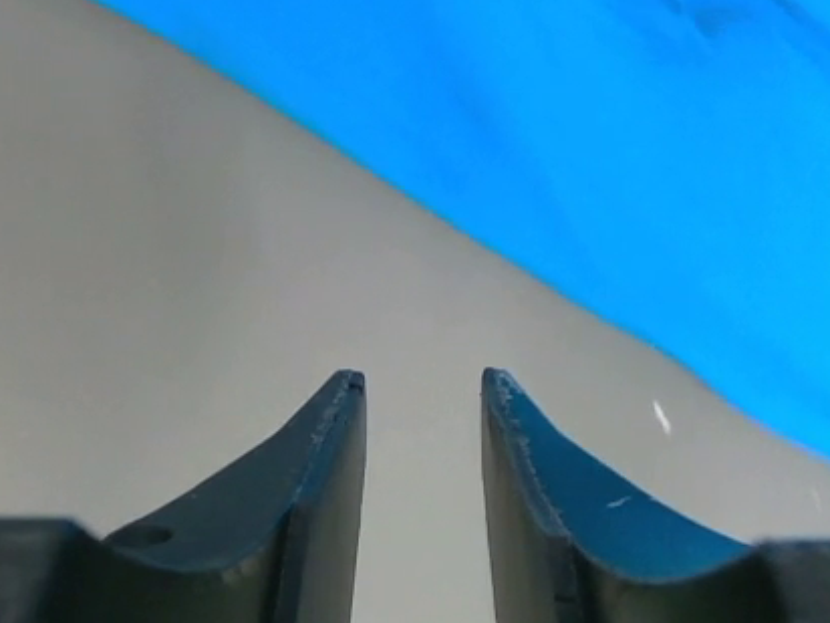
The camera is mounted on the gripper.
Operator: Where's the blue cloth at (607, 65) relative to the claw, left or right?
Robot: right
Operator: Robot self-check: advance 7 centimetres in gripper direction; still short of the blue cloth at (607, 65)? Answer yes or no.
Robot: yes
